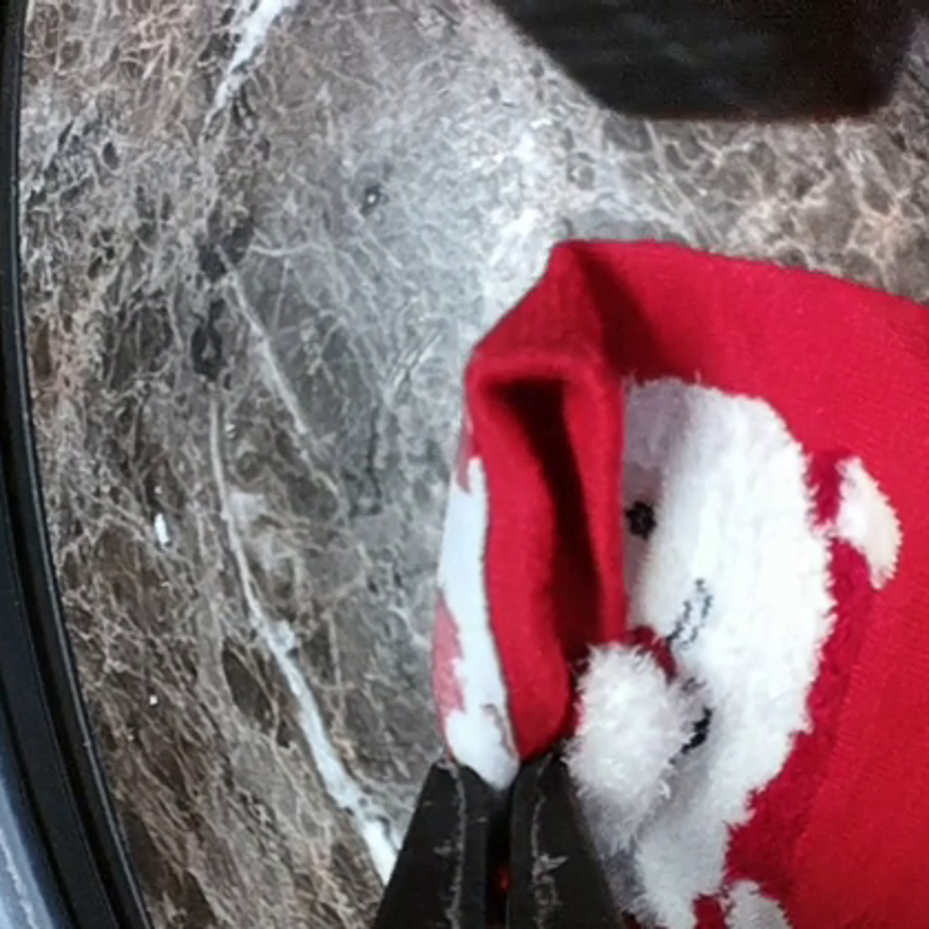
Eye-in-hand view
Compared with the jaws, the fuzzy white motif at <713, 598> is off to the right.
